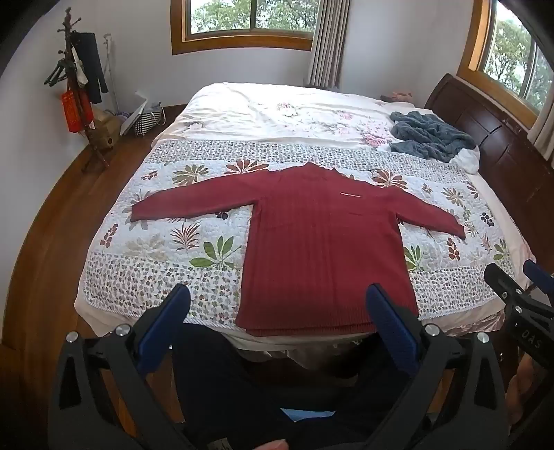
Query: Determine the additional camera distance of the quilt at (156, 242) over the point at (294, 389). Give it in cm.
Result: 11.5cm.
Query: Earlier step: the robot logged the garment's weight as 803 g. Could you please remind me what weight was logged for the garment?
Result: 803 g
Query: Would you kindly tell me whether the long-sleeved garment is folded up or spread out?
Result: Spread out flat
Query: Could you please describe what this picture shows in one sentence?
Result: A dark red long-sleeved garment lies on a bed with a leaf-patterned cover, with black robot grippers in the foreground and a coat stand to the left.
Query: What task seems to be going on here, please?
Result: Apparently folding a garment
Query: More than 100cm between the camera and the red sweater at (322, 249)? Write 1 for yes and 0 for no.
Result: 0
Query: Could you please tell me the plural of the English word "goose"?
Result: Geese
